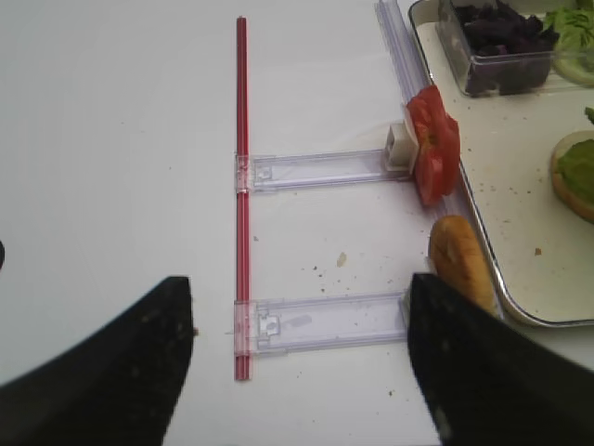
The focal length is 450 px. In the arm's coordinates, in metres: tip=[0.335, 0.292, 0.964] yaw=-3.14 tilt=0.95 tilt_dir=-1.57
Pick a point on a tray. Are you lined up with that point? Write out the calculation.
Tray: pixel (519, 231)
Going straight down, the gripper lands at: (298, 418)
Error right in the picture ~ 0.166 m
Error up in the picture ~ 0.124 m
Picture right, in the arm's axes = (cos(yaw), sin(yaw)) = (cos(-3.14), sin(-3.14)) = (-1.000, -0.002)
Picture up, in the arm's axes = (-sin(yaw), cos(yaw)) = (0.002, -1.000)
Move = error right * picture right + error up * picture up = 0.166 * (-1.000, -0.002) + 0.124 * (0.002, -1.000) = (-0.166, -0.124) m
Target = tip + move = (0.335, 0.292) + (-0.166, -0.124) = (0.169, 0.168) m
Length of the move = sqrt((-0.166)**2 + (-0.124)**2) = 0.207 m
Lined up (within 0.02 m)? 0.207 >= 0.02, so no
